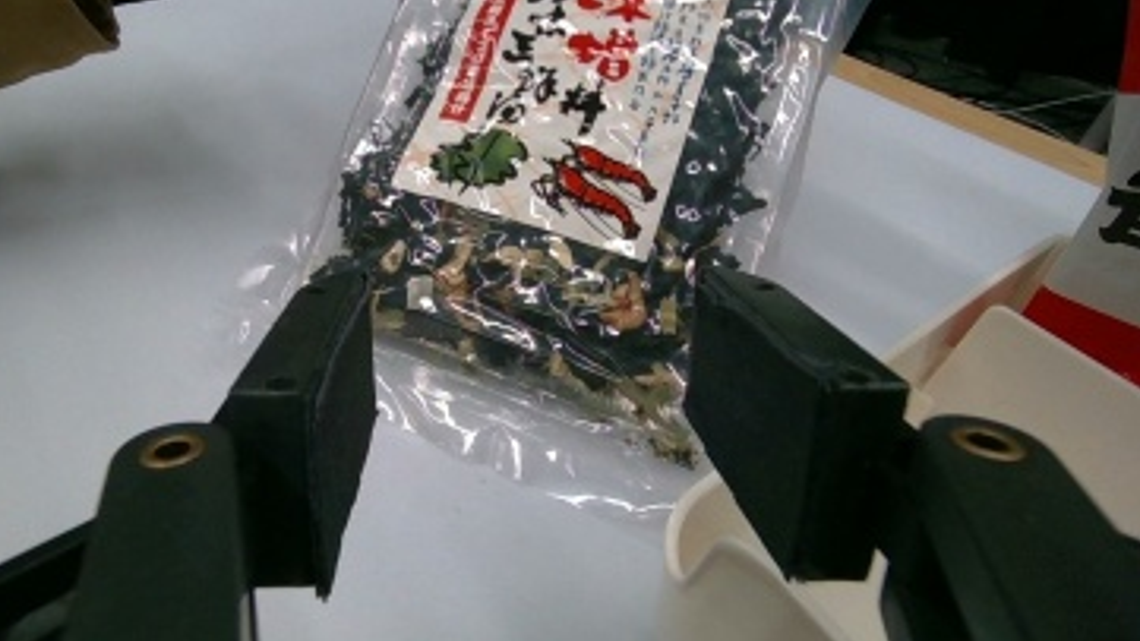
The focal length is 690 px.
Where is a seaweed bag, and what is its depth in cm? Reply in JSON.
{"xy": [579, 131], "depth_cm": 26.7}
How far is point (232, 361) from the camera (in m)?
0.271
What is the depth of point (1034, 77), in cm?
178.9
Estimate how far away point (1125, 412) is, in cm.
18.1
